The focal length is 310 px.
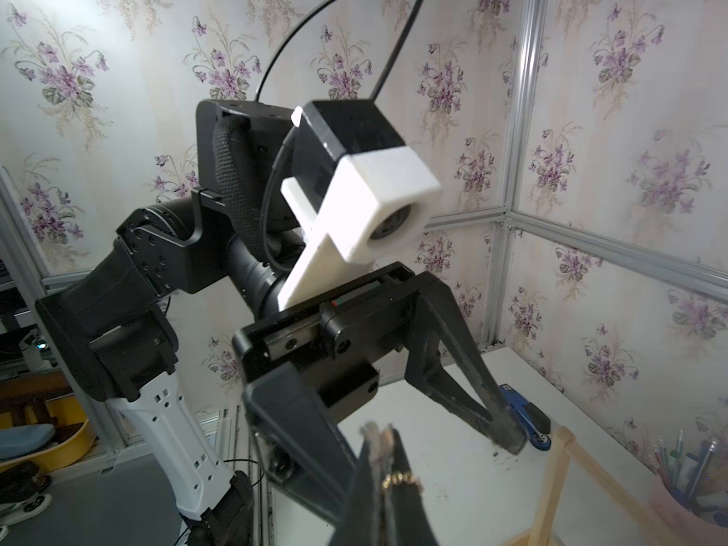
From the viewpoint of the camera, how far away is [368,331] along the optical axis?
0.525 feet

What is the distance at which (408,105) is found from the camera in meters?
0.675

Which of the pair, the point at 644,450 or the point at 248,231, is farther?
the point at 644,450

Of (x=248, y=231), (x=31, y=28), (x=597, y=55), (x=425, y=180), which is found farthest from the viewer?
(x=597, y=55)

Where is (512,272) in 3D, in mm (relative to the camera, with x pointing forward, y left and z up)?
(872, -432, 2)

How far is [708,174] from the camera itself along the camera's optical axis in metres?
0.457

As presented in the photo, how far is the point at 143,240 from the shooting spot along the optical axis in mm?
247

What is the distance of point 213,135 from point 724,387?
786 mm

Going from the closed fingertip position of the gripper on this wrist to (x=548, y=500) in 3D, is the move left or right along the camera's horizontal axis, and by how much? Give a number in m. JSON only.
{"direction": "right", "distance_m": 0.254}

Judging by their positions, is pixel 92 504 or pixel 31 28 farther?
pixel 92 504

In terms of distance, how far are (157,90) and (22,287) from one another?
0.388 m

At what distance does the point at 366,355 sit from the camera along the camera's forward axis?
0.559 feet

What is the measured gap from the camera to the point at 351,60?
2.007 ft

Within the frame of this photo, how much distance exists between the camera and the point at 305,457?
0.116 meters

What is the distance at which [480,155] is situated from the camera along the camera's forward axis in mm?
768

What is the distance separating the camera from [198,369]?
0.733 metres

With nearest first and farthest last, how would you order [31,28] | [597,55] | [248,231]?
[248,231] → [31,28] → [597,55]

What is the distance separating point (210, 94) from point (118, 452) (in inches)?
28.34

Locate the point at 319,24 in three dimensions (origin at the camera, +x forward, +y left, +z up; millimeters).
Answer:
(574, 83, 434)

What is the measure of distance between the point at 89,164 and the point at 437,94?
67.7 cm

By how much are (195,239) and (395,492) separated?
213mm

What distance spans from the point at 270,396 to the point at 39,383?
0.919m

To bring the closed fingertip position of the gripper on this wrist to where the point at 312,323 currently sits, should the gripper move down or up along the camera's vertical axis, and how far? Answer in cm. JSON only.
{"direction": "up", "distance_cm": 2.7}

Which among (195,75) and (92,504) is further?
(92,504)

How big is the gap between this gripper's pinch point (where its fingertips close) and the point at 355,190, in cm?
7.8

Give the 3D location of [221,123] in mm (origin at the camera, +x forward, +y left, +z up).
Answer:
(185, 84, 83)

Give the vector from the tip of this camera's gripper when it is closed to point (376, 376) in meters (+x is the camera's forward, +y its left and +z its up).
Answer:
(0.083, -0.003, -0.006)
